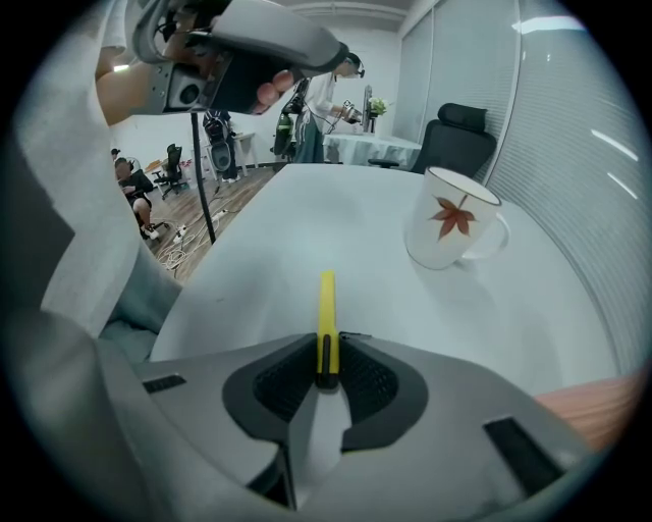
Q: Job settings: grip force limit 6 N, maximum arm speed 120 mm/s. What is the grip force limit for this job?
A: 6 N
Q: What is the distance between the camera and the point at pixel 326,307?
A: 12.3 centimeters
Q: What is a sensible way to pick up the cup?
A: Grip it gently and keep it upright
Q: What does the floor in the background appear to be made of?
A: Wood or wood-look planks
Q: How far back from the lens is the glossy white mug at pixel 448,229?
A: 11.1 centimeters
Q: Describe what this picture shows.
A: A gripper holds a narrow yellow object over a white table with a leaf-patterned mug on it, while people and office chairs are visible in the room behind.
